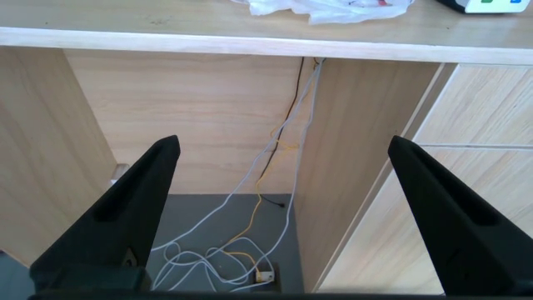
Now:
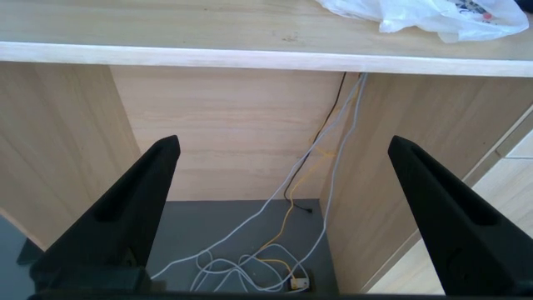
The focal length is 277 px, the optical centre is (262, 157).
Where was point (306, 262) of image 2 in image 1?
[272, 256]
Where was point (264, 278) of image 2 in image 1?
[229, 271]
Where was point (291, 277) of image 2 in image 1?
[256, 269]
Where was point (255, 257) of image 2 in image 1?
[222, 249]
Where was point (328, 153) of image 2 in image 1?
[295, 147]
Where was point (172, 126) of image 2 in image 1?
[138, 119]
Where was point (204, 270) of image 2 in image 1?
[171, 262]
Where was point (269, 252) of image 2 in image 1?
[237, 245]
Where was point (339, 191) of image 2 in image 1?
[304, 185]
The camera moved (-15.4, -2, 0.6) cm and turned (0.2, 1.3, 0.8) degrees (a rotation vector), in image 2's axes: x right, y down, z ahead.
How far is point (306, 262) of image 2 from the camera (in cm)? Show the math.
Match in image 1: (272, 256)
Lens distortion: small
With the camera's turn undone = (272, 256) rotated by (-0.2, -1.3, -0.8) degrees = (267, 257)
Parallax in x = 267 - 306 = -39 px
Pixels from centre = 267 - 262 = 5 px
Depth = (focal length * move right - pixels from centre * move ahead) / parallax = (277 * (-15.4) - 5 * 0.6) / (-39) = (-4265.8 - 3) / (-39) = -4268.8 / (-39) = 109.5 cm
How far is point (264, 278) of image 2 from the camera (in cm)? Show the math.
Match in image 1: (229, 271)
Lens distortion: small
With the camera's turn undone = (229, 271) rotated by (-0.2, -1.3, -0.8) degrees = (224, 273)
Parallax in x = 224 - 264 = -40 px
Pixels from centre = 224 - 262 = -38 px
Depth = (focal length * move right - pixels from centre * move ahead) / parallax = (277 * (-15.4) - (-38) * 0.6) / (-40) = (-4265.8 - (-22.8)) / (-40) = -4243 / (-40) = 106.1 cm
